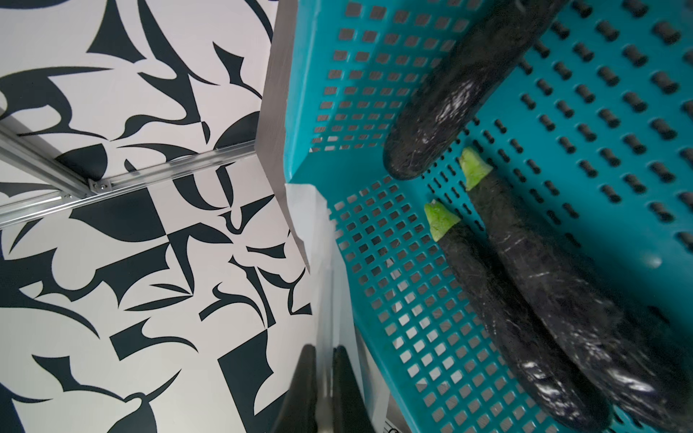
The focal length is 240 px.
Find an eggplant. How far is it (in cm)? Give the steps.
Pixel: (458, 86)
Endpoints: (445, 59), (488, 95)
Size in pixels = √((488 - 445)² + (95 - 59)²) = 56 px
Real size ≈ 3.2 cm
Distance = focal length · real size / size in pixels = 240 · 3.2 / 56 = 13.7 cm
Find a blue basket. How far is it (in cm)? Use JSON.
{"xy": [607, 182], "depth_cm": 12.3}
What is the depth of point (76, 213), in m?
0.565
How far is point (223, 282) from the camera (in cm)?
65.2
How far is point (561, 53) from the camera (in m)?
0.122
